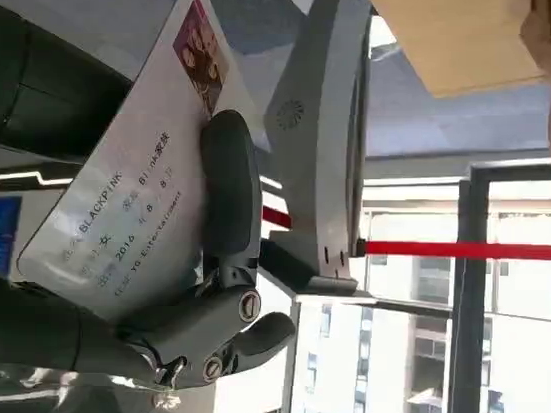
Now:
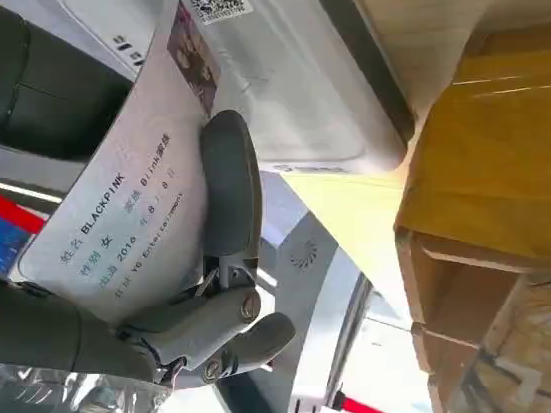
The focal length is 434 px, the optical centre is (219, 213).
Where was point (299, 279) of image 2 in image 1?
[293, 139]
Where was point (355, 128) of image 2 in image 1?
out of view
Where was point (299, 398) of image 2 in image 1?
[325, 246]
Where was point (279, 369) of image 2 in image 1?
[299, 226]
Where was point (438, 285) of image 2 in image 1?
out of view
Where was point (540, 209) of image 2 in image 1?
out of view
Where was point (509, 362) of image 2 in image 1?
out of view
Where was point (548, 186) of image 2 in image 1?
out of view
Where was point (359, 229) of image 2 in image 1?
out of view
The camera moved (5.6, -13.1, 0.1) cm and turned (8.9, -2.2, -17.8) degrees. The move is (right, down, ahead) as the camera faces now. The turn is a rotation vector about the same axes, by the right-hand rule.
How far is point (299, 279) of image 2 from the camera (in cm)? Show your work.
Same point in image 1: (293, 139)
Lens distortion: small
With the camera's turn undone = (293, 139) rotated by (-8.9, 2.2, 17.8) degrees = (318, 234)
Disparity in y = 234 - 279 = -45 px
Pixels from centre = 234 - 213 = 21 px
Depth = (focal length × move down - pixels from centre × move ahead) / disparity = (434 × (-13.1) - 21 × 0.1) / (-45) = (-5685.4 - 2.1) / (-45) = -5687.5 / (-45) = 126.4 cm
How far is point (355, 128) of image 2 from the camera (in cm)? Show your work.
Same point in image 1: out of view, so can't triangulate
Depth by eye ≈ 13.9 cm
